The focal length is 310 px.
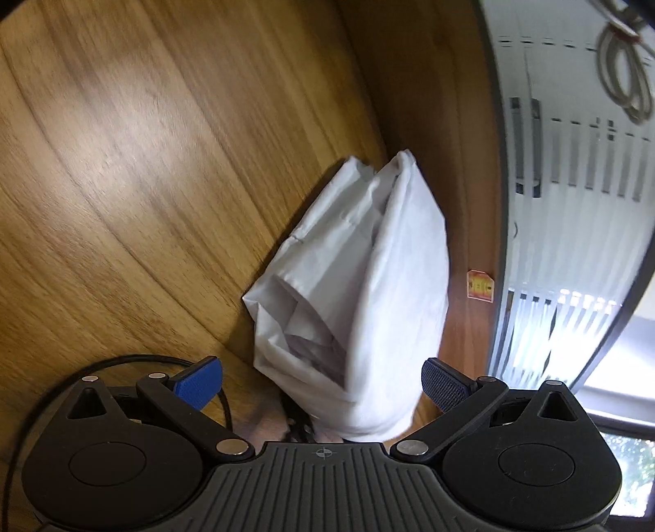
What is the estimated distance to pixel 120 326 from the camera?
145mm

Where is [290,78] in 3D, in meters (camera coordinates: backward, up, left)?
(-0.213, 0.164, 0.032)

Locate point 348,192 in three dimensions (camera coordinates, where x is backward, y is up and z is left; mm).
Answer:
(-263, 75, -18)

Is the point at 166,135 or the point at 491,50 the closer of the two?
the point at 166,135

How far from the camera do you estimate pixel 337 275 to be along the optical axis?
0.736 feet

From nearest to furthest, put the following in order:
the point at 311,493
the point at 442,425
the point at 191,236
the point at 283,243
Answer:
1. the point at 311,493
2. the point at 442,425
3. the point at 191,236
4. the point at 283,243

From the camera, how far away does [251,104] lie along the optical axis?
0.191 metres

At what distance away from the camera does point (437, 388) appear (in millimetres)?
115

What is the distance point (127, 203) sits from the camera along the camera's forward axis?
0.139 metres

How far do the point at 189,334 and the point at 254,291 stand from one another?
57 millimetres

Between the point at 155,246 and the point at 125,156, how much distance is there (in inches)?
2.25

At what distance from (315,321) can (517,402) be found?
0.524 feet

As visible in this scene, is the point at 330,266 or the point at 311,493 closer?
the point at 311,493

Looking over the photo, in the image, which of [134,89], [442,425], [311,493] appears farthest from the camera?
[134,89]

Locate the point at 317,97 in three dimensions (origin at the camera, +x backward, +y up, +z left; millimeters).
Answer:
(-241, 162, 10)

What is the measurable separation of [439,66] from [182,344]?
328 millimetres

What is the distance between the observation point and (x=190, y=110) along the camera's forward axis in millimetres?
153

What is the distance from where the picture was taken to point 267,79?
195 mm

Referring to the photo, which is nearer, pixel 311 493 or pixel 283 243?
pixel 311 493

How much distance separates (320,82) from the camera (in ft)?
0.782

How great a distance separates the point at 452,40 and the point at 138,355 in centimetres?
35.8

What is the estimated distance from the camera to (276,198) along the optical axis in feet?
0.757

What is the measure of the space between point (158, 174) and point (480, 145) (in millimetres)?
303
